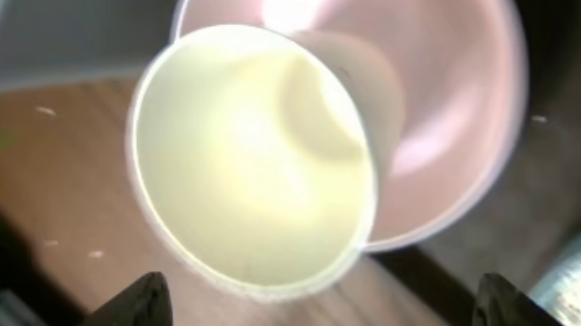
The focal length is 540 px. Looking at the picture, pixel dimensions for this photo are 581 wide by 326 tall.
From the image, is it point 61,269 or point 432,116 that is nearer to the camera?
point 432,116

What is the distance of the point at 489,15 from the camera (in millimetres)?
153

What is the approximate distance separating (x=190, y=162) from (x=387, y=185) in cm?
8.2

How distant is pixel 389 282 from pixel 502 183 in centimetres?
6.9

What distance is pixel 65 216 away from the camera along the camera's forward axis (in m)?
0.302

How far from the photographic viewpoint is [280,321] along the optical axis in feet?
0.891

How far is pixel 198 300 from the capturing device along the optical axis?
0.286 meters

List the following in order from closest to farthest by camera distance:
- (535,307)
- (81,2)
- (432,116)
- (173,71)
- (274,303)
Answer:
(535,307) < (173,71) < (81,2) < (432,116) < (274,303)

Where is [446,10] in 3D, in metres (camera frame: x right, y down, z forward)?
(0.054, -0.053, 0.179)

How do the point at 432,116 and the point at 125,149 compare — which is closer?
the point at 432,116

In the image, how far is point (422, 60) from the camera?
20.1 cm

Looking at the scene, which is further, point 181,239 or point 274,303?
point 274,303

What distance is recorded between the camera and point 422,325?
24.4 centimetres

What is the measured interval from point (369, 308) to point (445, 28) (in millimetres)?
134

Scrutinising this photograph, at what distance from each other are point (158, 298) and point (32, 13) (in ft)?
0.368

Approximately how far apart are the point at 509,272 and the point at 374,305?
6.3cm

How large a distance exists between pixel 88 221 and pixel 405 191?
0.598ft

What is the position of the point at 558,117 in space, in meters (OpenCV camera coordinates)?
(0.101, -0.017, 0.194)

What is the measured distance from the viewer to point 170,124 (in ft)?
0.530

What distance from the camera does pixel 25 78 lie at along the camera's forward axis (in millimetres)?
179

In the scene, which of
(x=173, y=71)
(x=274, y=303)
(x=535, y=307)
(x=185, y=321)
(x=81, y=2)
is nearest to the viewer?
(x=535, y=307)

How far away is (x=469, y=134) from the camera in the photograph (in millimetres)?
177

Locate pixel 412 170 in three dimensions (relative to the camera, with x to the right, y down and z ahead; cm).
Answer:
(4.7, 0.3, 20.4)
